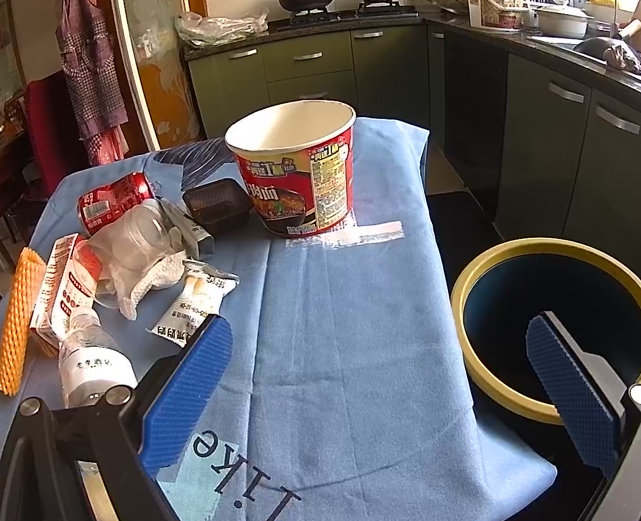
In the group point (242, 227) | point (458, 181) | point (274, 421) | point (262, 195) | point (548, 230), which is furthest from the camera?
point (458, 181)

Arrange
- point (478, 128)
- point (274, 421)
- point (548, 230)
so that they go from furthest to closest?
point (478, 128) → point (548, 230) → point (274, 421)

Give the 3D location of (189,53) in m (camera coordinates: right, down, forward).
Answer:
(-0.721, -1.032, 1.579)

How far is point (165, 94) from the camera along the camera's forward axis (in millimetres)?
1450

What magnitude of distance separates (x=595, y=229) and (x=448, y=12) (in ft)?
5.188

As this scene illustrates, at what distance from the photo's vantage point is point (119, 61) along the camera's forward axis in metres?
1.100

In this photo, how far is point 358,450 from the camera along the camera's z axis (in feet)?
0.667

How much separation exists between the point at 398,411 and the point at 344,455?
0.150ft

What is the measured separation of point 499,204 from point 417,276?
3.468ft

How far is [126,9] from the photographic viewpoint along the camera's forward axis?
1028 millimetres

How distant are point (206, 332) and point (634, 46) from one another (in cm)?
132.6

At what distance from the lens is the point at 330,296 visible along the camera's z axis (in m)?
0.306

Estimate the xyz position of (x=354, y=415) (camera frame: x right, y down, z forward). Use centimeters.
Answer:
(1.9, 10.2, 22.3)

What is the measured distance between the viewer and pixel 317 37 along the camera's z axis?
61.63 inches

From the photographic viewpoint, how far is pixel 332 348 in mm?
266

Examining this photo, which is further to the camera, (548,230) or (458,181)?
(458,181)

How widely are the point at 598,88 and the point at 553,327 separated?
73.8 centimetres

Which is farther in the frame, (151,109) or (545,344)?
(151,109)

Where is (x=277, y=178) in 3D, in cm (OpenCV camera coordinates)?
(-4.0, -7.3, 31.9)

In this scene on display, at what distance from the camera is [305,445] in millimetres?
212

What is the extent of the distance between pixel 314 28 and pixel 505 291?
1666 mm

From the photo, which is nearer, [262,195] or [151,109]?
[262,195]

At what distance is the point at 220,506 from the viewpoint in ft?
0.605
